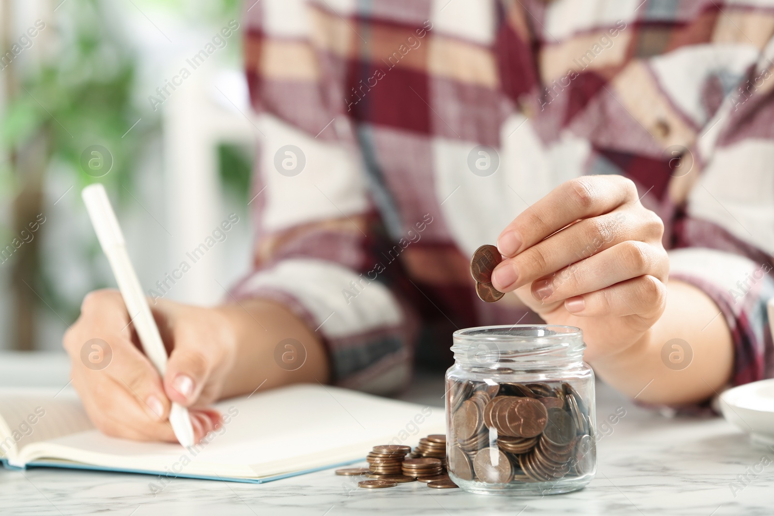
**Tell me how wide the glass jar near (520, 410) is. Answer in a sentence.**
A grasp on the glass jar near (520, 410) requires a jaw opening of about 7.5 cm.

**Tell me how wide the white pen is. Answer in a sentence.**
A grasp on the white pen requires a jaw opening of about 1.0 cm.

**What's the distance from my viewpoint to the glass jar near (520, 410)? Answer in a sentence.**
The distance from the camera to the glass jar near (520, 410) is 49.2 cm.

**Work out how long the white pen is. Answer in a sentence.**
The estimate for the length of the white pen is 15.0 cm.

